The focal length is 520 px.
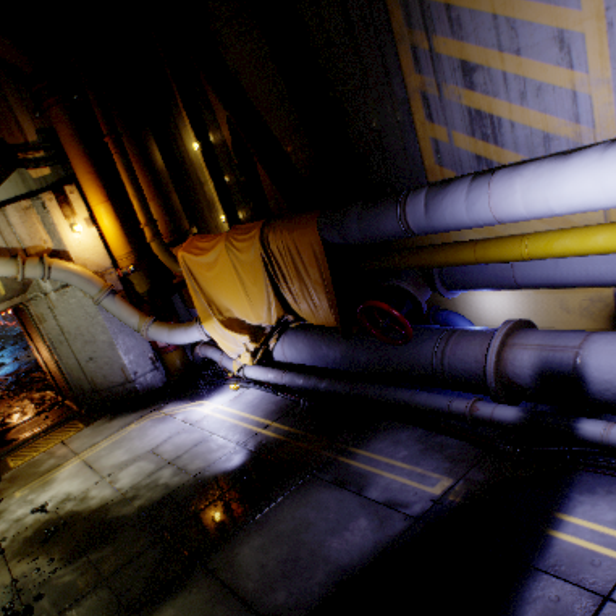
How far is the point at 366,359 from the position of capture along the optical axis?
6.80m

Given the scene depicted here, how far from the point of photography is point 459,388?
586 centimetres

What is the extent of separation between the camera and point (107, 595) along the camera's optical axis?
4.58 metres

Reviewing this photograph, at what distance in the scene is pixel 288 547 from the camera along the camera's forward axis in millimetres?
4490

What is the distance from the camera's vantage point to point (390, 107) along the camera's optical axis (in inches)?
261

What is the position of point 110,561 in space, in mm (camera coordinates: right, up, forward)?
(-2101, -2704, 5089)

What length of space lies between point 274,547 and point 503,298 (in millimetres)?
4020

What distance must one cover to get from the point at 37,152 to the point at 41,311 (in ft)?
9.15

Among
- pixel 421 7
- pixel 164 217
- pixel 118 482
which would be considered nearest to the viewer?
pixel 421 7

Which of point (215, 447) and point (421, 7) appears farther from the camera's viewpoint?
point (215, 447)

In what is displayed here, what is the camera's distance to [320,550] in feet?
14.2

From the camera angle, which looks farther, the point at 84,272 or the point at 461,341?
the point at 84,272

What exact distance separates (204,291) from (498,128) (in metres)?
5.18

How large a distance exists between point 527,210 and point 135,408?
7561 millimetres

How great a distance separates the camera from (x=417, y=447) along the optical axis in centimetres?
540

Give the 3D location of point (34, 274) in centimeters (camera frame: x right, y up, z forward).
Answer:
(-463, 54, 863)

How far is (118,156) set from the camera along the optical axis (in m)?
9.05

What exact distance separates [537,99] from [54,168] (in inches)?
313

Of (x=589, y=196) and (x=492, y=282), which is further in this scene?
(x=492, y=282)

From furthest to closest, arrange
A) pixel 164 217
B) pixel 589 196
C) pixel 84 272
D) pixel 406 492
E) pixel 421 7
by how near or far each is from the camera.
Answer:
pixel 164 217 → pixel 84 272 → pixel 421 7 → pixel 406 492 → pixel 589 196

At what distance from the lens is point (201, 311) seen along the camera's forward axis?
353 inches

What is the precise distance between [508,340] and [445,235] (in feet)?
6.13

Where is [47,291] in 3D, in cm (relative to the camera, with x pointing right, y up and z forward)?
(-480, 26, 936)
